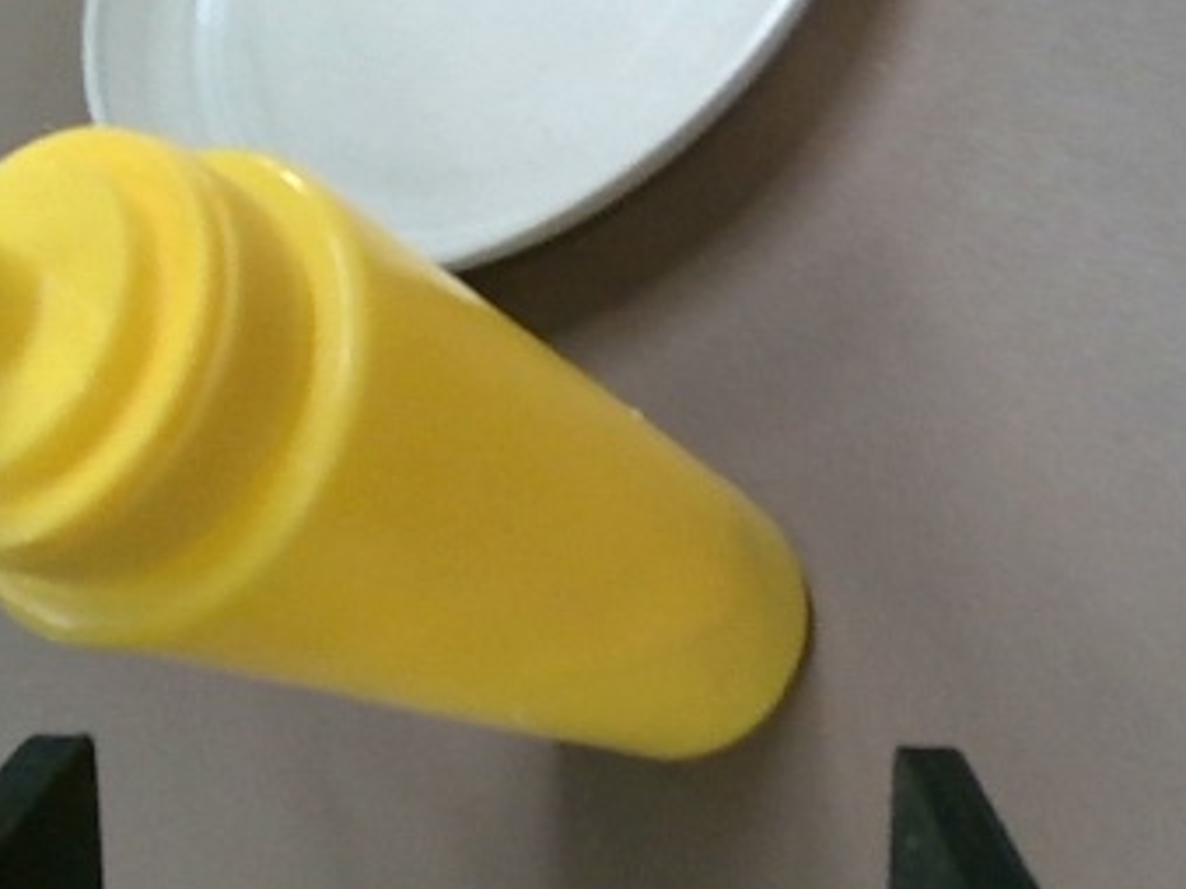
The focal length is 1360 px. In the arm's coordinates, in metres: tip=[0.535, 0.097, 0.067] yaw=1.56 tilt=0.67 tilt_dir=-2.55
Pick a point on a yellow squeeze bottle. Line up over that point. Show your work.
Yellow squeeze bottle: at (218, 432)
Where the gripper would land: (702, 801)
Gap right in the picture ≈ 0.013 m, after correcting for the viewing angle (in raw pixels, the point is left of the landing spot)
Gap up in the picture ≈ 0.020 m
Picture right, in the arm's axes = (cos(yaw), sin(yaw)) = (cos(1.56), sin(1.56)) = (0.011, 1.000)
Picture up, in the arm's axes = (-sin(yaw), cos(yaw)) = (-1.000, 0.011)
Move = gap right * picture right + gap up * picture up = 0.013 * (0.011, 1.000) + 0.020 * (-1.000, 0.011) = (-0.020, 0.013) m
New position = tip + move = (0.535, 0.097) + (-0.020, 0.013) = (0.515, 0.110) m
Distance to move = sqrt((-0.020)^2 + 0.013^2) = 0.024 m
Lined up before moving (within 0.02 m)? 0.024 >= 0.02, so no
